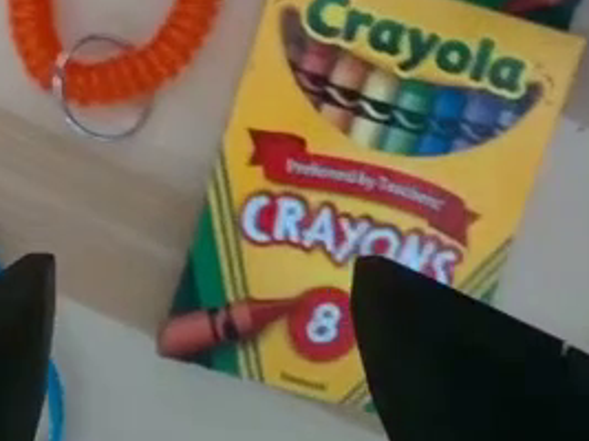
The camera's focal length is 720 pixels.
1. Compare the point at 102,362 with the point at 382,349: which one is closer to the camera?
point at 382,349
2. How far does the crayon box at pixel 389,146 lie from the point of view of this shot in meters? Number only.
0.169
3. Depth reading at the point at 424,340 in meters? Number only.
0.090
